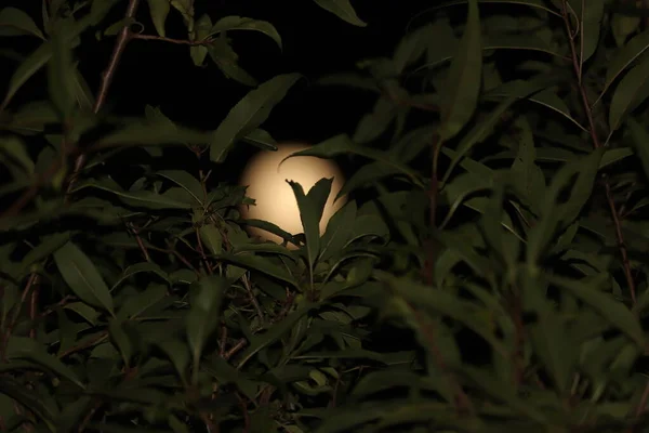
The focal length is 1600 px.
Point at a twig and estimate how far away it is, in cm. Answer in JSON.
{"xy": [433, 211], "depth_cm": 132.6}
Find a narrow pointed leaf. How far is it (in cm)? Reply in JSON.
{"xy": [249, 114], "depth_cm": 155.8}
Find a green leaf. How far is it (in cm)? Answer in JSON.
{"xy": [442, 306], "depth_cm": 118.1}
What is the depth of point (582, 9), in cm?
162.7
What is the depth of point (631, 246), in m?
1.575
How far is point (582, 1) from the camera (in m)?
1.617
